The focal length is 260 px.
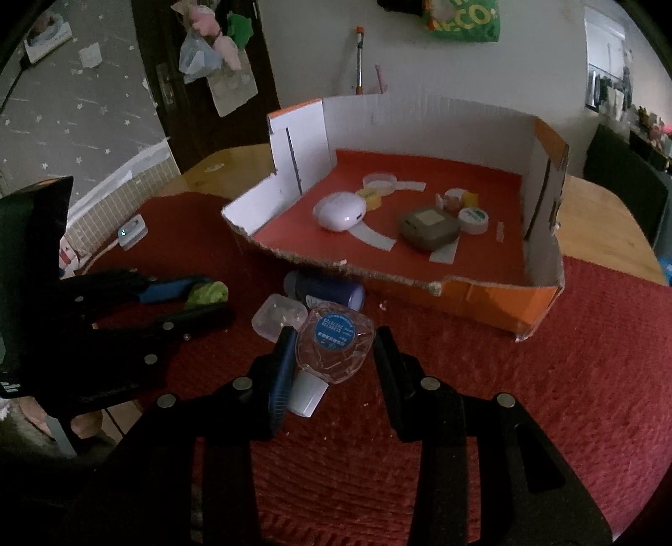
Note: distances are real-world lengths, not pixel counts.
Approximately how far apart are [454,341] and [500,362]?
3.7 cm

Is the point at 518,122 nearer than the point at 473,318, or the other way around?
the point at 473,318

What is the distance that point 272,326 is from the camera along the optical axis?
0.590 feet

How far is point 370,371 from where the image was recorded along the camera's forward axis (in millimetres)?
155

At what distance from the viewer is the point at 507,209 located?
0.783ft

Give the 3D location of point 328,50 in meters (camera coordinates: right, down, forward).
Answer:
(-0.033, -1.183, 1.035)

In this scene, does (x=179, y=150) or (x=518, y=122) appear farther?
(x=179, y=150)

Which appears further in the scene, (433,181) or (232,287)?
(433,181)

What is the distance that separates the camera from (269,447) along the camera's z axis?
0.415ft

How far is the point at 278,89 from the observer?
1.365 meters

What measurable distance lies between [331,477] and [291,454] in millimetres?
27

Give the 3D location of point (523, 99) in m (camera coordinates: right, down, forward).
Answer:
(0.867, -0.773, 0.748)

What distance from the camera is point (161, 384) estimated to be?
0.094m

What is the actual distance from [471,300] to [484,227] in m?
0.119

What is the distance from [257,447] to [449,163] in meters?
0.348

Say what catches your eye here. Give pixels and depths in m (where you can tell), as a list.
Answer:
- dark blue bottle (323, 291): 0.178 m
- white egg-shaped case (340, 212): 0.239 m
- small clear plastic case (276, 318)
- cardboard box (462, 294): 0.132 m
- brown case (428, 229): 0.209 m
- green ball (208, 292): 0.151 m

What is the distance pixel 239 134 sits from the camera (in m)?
1.264

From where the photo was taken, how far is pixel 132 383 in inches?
3.15
